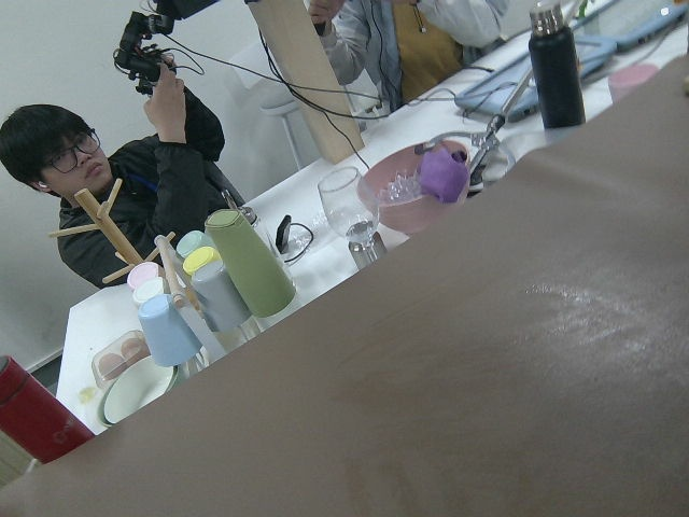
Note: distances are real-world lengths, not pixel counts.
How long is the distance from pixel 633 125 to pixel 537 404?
0.458 metres

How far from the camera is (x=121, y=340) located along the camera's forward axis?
840 mm

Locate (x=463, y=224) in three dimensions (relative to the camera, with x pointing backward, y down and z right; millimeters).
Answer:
(-651, -48, 154)

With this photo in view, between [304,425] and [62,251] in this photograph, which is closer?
[304,425]

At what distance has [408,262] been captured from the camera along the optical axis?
2.084 feet

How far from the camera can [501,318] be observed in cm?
50.3

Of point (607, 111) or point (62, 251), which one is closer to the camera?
point (607, 111)

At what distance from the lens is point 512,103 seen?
3.048 feet

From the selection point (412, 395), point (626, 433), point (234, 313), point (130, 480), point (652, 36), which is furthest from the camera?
point (652, 36)

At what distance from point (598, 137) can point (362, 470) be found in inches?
21.41

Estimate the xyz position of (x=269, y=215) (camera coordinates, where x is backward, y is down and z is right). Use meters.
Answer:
(-1.154, -0.105, -0.174)

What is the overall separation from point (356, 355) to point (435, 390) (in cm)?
10.6

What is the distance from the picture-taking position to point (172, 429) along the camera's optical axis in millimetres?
566

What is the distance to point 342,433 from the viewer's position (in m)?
0.470

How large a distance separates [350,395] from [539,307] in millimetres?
207

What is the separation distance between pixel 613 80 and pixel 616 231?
0.430m

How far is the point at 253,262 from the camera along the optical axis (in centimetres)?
65.6

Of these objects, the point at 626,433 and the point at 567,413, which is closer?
the point at 626,433

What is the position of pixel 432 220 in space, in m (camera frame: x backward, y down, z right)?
(-0.769, -0.063, 0.134)

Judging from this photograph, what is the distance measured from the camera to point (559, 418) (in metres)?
0.398

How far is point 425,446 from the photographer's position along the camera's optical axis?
1.396 ft

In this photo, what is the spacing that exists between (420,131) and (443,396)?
84.3cm

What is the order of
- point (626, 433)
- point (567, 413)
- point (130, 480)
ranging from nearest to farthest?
point (626, 433) → point (567, 413) → point (130, 480)
